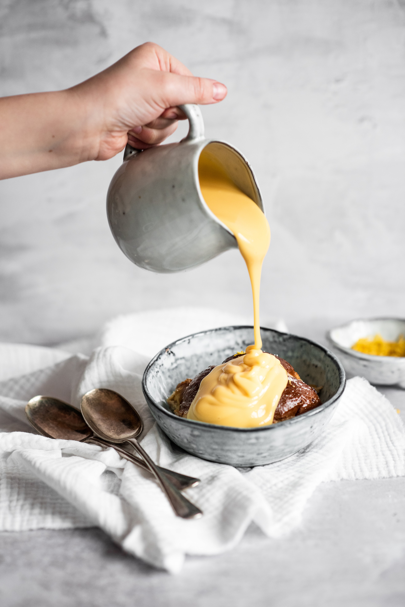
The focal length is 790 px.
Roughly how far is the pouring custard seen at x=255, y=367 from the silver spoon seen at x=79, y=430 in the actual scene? 6.4 in
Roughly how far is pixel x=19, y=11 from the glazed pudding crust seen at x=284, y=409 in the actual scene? 21.0 in
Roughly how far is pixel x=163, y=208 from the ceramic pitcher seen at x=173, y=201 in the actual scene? 0.4 in
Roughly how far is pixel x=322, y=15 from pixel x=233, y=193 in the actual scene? 14.6 in
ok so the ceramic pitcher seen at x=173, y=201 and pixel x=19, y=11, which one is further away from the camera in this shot pixel x=19, y=11
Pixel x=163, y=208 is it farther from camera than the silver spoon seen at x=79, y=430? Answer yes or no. no
